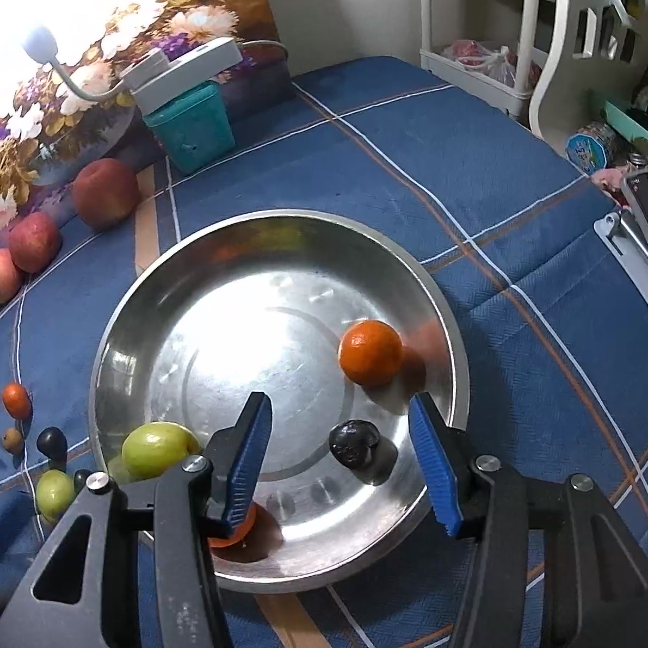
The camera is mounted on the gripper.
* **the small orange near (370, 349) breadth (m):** 0.033
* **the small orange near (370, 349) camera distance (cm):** 16.9
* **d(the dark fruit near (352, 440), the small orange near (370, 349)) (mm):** 48
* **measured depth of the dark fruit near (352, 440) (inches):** 6.4
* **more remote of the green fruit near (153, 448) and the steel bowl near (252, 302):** steel bowl
